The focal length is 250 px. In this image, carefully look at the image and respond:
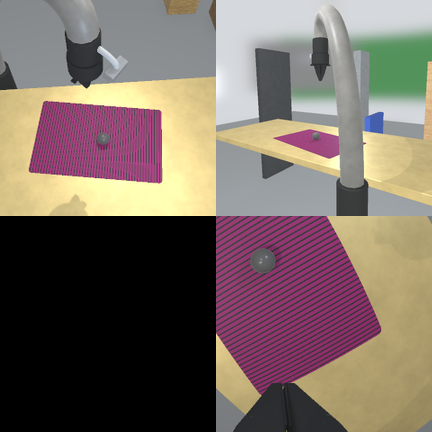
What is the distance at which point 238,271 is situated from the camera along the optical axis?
38.7 cm

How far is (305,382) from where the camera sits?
0.483 meters

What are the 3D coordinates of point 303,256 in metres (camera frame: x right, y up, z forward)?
(-0.033, 0.113, 0.402)

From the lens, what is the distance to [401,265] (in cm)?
44.6

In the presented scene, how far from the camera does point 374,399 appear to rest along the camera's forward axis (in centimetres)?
53.5

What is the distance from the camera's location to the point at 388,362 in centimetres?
50.9

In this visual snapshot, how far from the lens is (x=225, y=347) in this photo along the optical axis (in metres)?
0.426

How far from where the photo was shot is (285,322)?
433 millimetres

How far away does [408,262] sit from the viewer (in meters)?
0.448

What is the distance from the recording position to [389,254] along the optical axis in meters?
0.434
